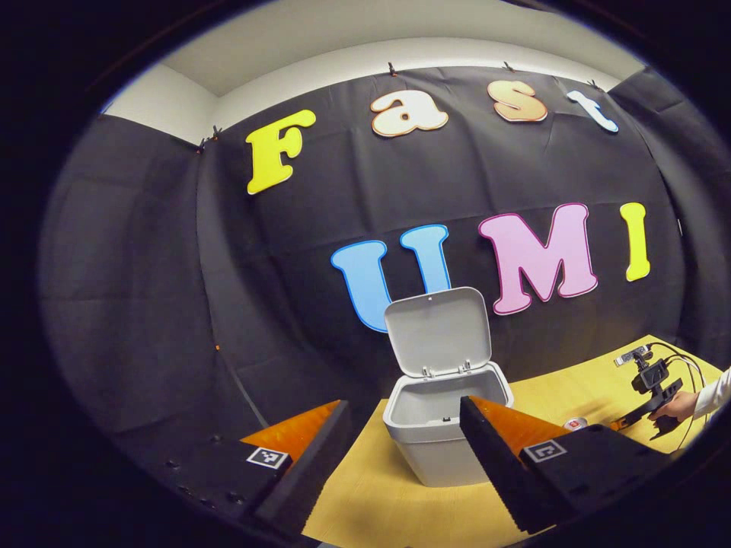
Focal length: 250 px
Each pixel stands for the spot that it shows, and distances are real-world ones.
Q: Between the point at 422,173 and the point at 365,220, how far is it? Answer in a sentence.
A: The distance is about 21.9 cm.
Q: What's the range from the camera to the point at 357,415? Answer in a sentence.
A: It's about 80.1 cm away.
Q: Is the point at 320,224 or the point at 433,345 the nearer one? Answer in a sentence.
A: Pretty sure it's the point at 433,345.
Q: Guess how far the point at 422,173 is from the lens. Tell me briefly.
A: About 61.7 cm from the camera.
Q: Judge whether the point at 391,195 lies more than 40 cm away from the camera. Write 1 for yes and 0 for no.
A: 1
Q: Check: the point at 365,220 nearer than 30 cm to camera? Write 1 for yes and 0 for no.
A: 0
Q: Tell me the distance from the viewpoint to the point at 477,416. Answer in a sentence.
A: The camera is 9.9 cm from the point at 477,416.
